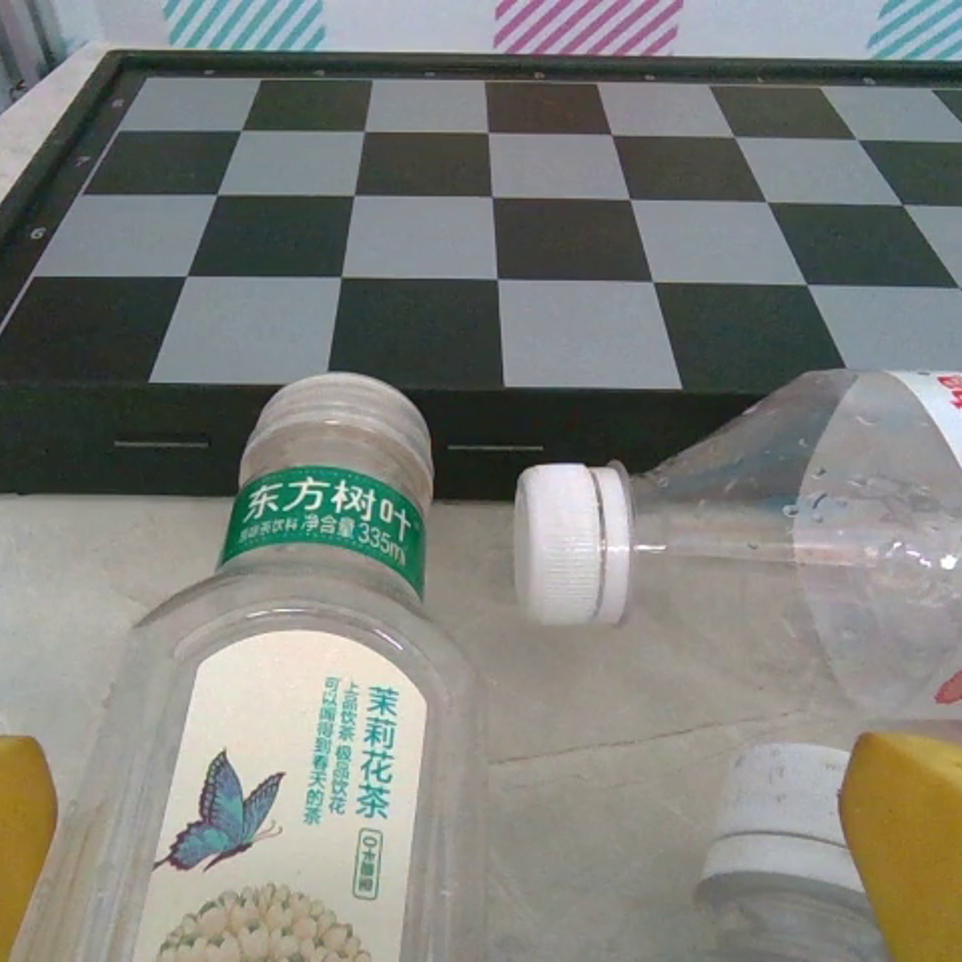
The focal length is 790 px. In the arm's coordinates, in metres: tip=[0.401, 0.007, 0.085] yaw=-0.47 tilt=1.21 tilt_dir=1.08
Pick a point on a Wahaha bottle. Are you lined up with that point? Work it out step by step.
Wahaha bottle: pixel (854, 532)
Going straight down, the gripper lands at: (440, 854)
Error right in the picture: about 0.065 m
Error up in the picture: about 0.041 m
Picture right, in the arm's axes = (cos(yaw), sin(yaw)) = (cos(-0.47), sin(-0.47)) = (0.892, -0.453)
Picture up, in the arm's axes = (-sin(yaw), cos(yaw)) = (0.453, 0.892)
Move = error right * picture right + error up * picture up = 0.065 * (0.892, -0.453) + 0.041 * (0.453, 0.892) = (0.077, 0.007) m
New position = tip + move = (0.401, 0.007) + (0.077, 0.007) = (0.478, 0.014) m
Distance to move = sqrt(0.077^2 + 0.007^2) = 0.077 m
Lined up (within 0.02 m)? 0.077 >= 0.02, so no
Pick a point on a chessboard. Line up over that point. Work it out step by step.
Chessboard: pixel (510, 201)
Going straight down, the gripper lands at: (440, 854)
Error right in the picture: about 0.021 m
Error up in the picture: about 0.175 m
Picture right, in the arm's axes = (cos(yaw), sin(yaw)) = (cos(-0.47), sin(-0.47)) = (0.892, -0.453)
Picture up, in the arm's axes = (-sin(yaw), cos(yaw)) = (0.453, 0.892)
Move = error right * picture right + error up * picture up = 0.021 * (0.892, -0.453) + 0.175 * (0.453, 0.892) = (0.098, 0.147) m
New position = tip + move = (0.401, 0.007) + (0.098, 0.147) = (0.499, 0.154) m
Distance to move = sqrt(0.098^2 + 0.147^2) = 0.177 m
Lined up already (within 0.02 m)? 0.177 >= 0.02, so no
